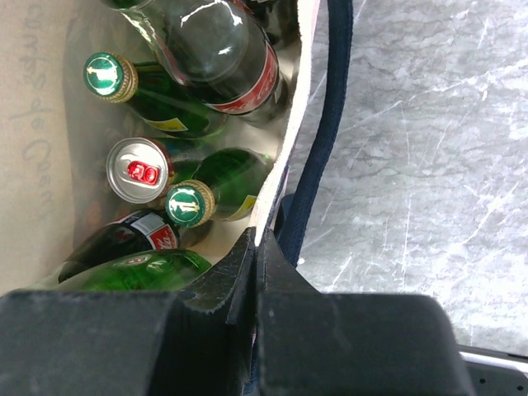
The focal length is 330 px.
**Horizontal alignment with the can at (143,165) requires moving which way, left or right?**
left

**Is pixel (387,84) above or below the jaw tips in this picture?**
above

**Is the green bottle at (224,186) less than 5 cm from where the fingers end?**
no

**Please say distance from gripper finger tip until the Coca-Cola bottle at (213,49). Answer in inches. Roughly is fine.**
roughly 4 in

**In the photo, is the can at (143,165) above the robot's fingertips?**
yes

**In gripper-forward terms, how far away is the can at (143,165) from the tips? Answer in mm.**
roughly 95 mm

